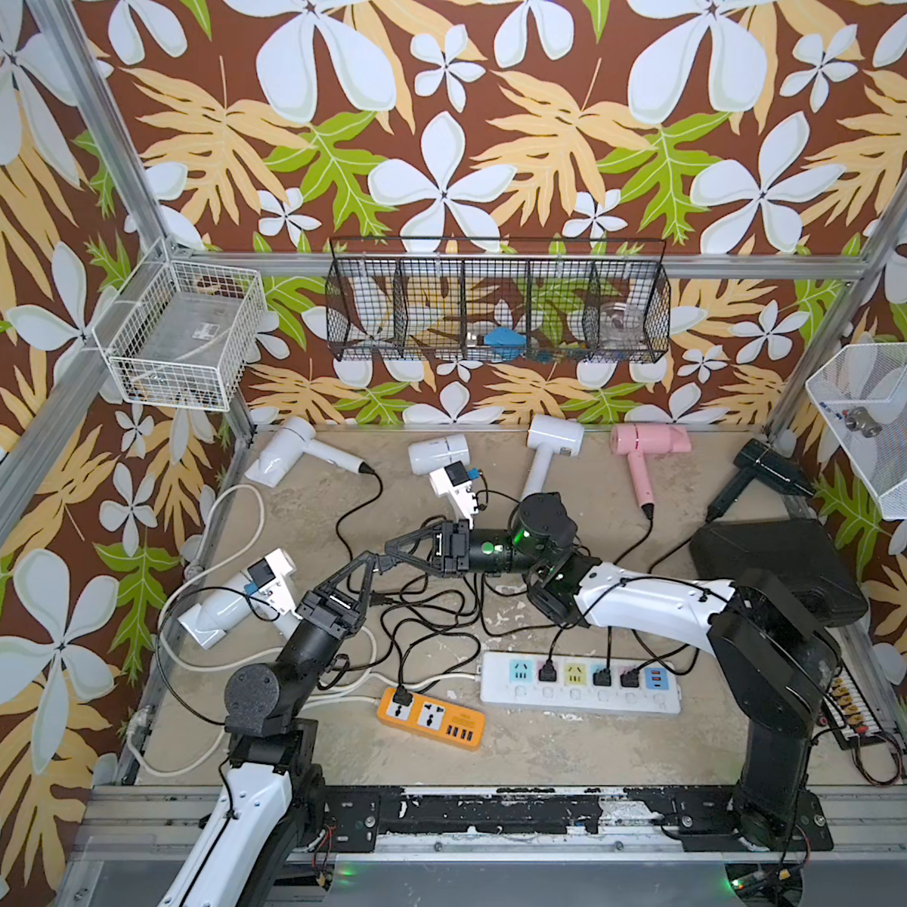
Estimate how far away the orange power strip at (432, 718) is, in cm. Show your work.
Edge pixels: (378, 703), (485, 733)
Actual size ≈ 16.6 cm
Size in the image = √((485 − 378)² + (733 − 703)²) = 111 px
Focal length ≈ 550 px
Depth = focal length × actual size / size in the image = 550 × 16.6 / 111 = 82.3 cm
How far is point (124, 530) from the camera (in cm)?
85.6
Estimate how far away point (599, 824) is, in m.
0.76
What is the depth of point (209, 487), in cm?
113.5
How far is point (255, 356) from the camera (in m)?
1.12
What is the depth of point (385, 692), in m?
0.84
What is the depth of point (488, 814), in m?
0.77
